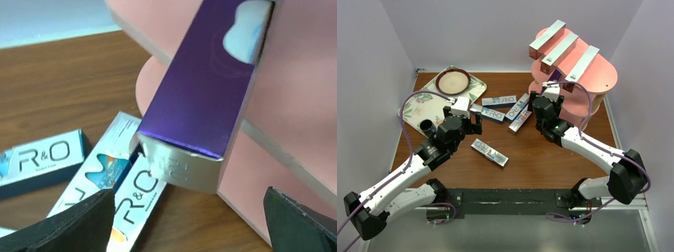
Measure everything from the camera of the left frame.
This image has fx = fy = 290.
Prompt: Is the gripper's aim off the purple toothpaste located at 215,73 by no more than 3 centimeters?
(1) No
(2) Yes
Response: (1) No

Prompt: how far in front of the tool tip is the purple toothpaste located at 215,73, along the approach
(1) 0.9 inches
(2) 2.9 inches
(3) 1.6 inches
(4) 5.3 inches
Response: (3) 1.6 inches

